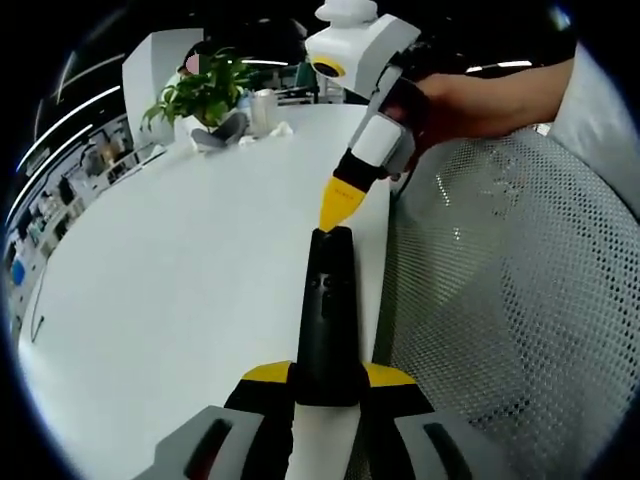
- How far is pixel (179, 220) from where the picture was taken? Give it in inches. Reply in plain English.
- The camera sees pixel (179, 220) at a depth of 9.4 in.
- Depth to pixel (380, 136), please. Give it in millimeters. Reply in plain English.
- From where the picture was taken, pixel (380, 136) is about 103 mm away.
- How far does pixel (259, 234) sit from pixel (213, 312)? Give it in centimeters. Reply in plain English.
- Pixel (259, 234) lies at a distance from pixel (213, 312) of about 9.6 cm.
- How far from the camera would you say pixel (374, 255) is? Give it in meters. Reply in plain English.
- Seen from the camera, pixel (374, 255) lies at a depth of 0.188 m.
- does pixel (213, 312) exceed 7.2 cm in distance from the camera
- Yes.
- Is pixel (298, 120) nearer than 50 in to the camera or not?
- Yes.
